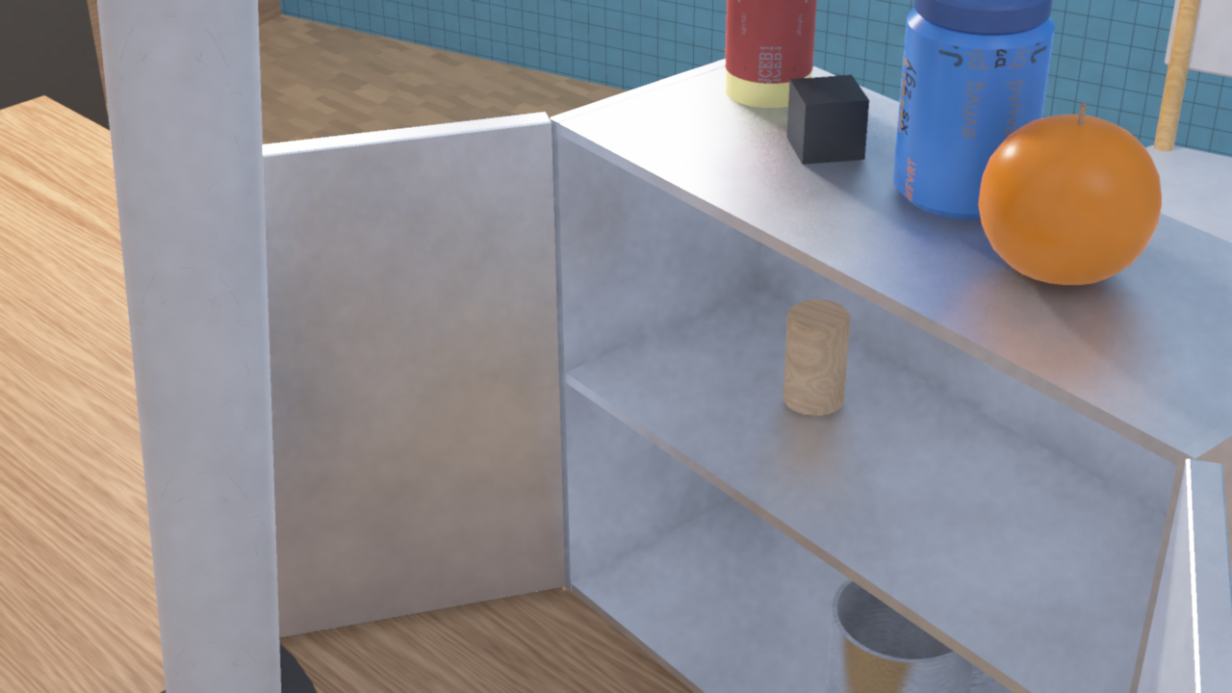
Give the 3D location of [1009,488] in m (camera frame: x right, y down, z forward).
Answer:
(0.219, 0.079, 0.942)

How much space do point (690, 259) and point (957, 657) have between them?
298mm

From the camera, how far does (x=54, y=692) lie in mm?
1064

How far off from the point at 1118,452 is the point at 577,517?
13.99 inches

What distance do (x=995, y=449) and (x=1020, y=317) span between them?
216 millimetres

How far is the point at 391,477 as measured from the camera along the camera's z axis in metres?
1.06

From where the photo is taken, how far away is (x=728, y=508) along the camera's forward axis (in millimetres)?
1203

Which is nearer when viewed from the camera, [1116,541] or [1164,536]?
[1164,536]

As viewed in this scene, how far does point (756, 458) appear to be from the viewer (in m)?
0.97

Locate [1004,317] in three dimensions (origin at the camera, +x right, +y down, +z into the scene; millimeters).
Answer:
(177, -13, 773)

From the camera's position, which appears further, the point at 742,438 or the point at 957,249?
the point at 742,438

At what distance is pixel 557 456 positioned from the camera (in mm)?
1081

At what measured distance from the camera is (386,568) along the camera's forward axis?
3.581 ft

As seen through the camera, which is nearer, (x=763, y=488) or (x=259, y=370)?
(x=259, y=370)

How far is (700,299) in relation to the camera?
1.10 m

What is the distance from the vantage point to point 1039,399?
3.165ft

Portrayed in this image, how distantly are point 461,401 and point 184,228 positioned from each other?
413 millimetres
